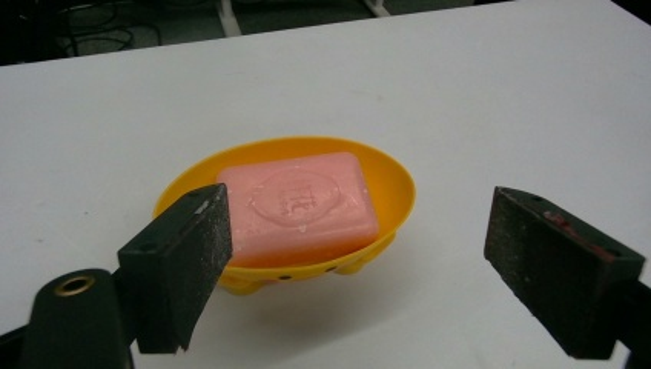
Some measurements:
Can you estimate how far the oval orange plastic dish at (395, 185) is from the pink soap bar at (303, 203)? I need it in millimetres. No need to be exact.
54
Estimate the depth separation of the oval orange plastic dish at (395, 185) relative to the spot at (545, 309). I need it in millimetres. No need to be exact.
108
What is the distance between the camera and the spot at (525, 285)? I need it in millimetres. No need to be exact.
80
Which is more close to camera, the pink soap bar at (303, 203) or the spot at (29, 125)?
pink soap bar at (303, 203)
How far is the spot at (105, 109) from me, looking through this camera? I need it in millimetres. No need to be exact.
256
